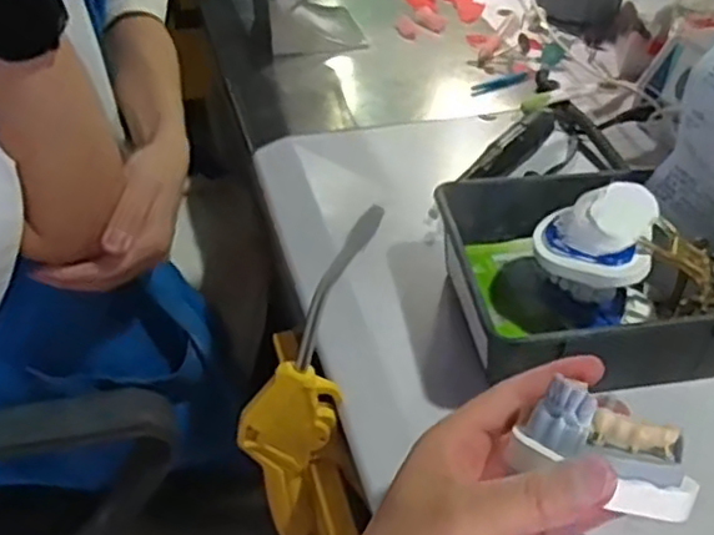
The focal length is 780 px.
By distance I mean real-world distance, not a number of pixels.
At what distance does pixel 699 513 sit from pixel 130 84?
55.2cm

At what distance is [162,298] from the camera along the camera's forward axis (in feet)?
2.234

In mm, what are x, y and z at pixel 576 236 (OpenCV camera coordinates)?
(124, -18, 434)

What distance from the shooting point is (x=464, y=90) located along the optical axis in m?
0.754

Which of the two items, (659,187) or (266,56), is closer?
(659,187)

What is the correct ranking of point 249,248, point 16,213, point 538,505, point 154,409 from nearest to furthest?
point 538,505 → point 16,213 → point 154,409 → point 249,248

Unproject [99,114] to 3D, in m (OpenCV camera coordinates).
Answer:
(-0.162, -0.096, 0.530)

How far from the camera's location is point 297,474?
0.484 m

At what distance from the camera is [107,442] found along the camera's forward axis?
0.691 meters

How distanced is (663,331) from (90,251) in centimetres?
38.2

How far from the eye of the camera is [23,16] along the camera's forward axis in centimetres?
46.1

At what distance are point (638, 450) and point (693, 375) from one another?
18.0cm

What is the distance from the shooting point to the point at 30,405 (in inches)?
26.45

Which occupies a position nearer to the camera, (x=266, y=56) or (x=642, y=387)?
(x=642, y=387)

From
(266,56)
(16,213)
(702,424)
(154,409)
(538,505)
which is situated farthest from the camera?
(266,56)

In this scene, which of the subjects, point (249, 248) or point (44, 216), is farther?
point (249, 248)

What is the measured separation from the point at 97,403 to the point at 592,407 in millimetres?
493

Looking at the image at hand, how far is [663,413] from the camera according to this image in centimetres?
43.9

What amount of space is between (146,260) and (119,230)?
0.129 ft

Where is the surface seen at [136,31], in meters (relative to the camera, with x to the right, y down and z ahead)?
(-0.193, -0.209, 0.742)

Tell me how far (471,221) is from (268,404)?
0.183 m

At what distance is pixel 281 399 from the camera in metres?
0.446

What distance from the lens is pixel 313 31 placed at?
76.8 centimetres
